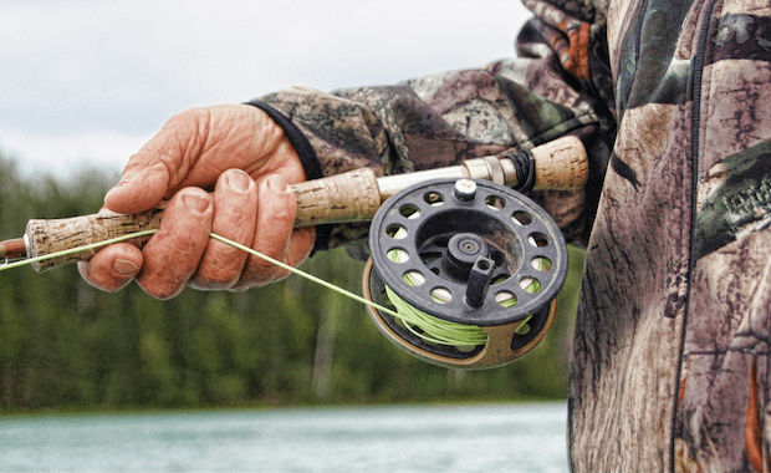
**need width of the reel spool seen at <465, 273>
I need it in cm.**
9.0 cm

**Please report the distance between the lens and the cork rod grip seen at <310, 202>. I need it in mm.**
553 mm

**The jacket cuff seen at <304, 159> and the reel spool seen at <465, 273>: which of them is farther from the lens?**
the jacket cuff

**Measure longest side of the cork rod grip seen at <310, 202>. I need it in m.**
0.284 m

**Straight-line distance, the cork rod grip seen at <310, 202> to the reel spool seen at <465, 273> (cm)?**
9.7 cm

